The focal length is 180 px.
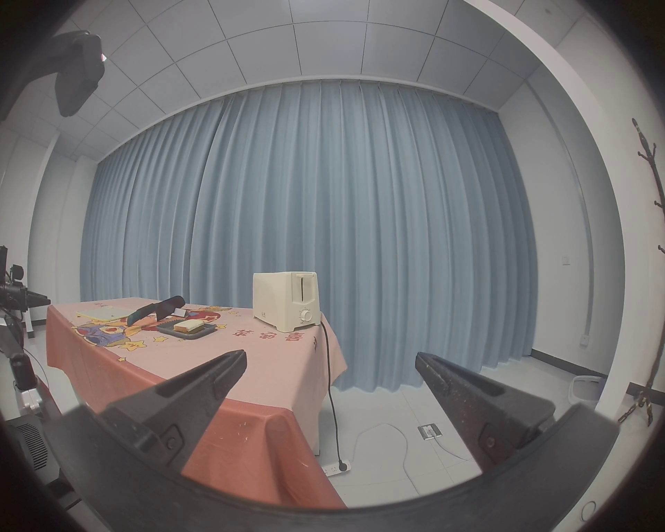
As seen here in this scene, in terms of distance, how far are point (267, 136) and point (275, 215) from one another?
774 millimetres

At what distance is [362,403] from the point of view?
1.07 metres

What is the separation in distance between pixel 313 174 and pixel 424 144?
1015 mm

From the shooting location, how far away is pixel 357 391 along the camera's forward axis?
121.3 cm

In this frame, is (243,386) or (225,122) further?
(225,122)

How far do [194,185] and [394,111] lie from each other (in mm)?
1963

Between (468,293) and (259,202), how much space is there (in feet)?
5.80

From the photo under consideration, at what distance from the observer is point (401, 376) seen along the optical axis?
47.90 inches

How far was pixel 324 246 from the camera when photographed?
1.27 m

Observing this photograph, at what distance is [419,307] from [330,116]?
1779 mm

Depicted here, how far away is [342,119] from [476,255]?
63.46 inches

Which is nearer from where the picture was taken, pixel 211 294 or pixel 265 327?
pixel 265 327

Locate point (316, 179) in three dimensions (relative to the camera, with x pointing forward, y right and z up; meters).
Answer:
(1.270, -0.109, 0.639)

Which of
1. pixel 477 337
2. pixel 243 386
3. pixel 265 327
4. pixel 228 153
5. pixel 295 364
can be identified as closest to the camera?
pixel 243 386

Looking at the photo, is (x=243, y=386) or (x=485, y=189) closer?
(x=243, y=386)

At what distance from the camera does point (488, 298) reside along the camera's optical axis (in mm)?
1175

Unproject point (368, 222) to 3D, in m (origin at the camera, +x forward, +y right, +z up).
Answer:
(1.264, 0.267, 0.309)

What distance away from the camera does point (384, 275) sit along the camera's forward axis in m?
1.26

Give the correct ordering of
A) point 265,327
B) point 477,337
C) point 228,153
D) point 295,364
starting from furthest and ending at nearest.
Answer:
1. point 228,153
2. point 477,337
3. point 265,327
4. point 295,364

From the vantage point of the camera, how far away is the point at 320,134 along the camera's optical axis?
51.49 inches

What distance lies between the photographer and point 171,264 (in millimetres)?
1274

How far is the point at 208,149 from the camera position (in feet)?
4.38

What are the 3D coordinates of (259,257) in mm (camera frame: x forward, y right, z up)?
(1251, -516, 61)
